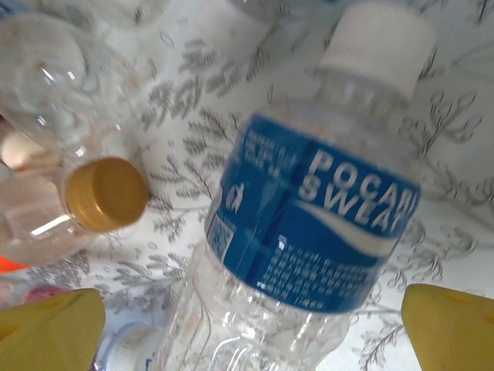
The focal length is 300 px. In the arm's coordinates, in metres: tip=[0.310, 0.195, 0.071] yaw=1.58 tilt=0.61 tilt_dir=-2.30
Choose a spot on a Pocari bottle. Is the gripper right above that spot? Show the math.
Pocari bottle: at (314, 204)
Going straight down, the gripper lands at: (306, 254)
Error right in the image ≈ 0.021 m
Error up in the image ≈ 0.031 m
Image right, in the arm's axes = (cos(yaw), sin(yaw)) = (cos(1.58), sin(1.58)) = (-0.009, 1.000)
Image up, in the arm's axes = (-sin(yaw), cos(yaw)) = (-1.000, -0.009)
Move = error right × image right + error up × image up = 0.021 × (-0.009, 1.000) + 0.031 × (-1.000, -0.009) = (-0.031, 0.021) m
Goal = tip + move = (0.310, 0.195) + (-0.031, 0.021) = (0.279, 0.216) m
Length of the move = √((-0.031)² + 0.021²) = 0.037 m
Lined up (within 0.02 m)? 0.037 ≥ 0.02, so no
